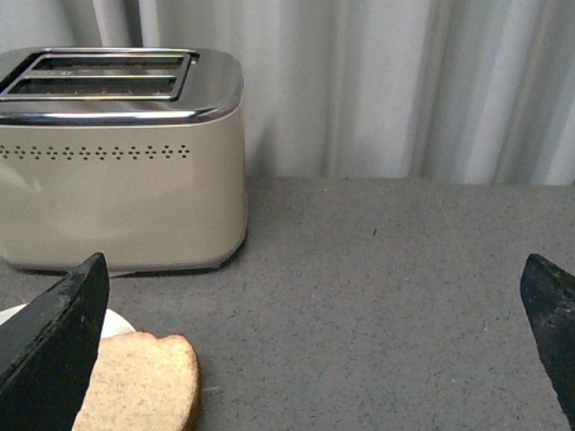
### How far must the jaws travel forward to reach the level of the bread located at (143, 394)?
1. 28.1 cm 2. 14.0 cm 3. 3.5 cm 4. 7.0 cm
2

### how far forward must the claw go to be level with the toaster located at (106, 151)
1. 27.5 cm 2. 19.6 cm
1

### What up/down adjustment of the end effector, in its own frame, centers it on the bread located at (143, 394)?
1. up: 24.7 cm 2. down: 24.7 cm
2

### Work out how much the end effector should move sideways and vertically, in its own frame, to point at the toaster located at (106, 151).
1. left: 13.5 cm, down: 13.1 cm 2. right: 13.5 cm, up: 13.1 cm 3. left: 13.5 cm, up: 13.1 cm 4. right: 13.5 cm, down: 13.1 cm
1

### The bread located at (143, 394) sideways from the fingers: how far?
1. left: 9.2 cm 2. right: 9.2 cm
1

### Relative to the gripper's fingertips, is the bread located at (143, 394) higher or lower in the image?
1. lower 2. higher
1

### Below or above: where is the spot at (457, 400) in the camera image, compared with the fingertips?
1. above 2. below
2

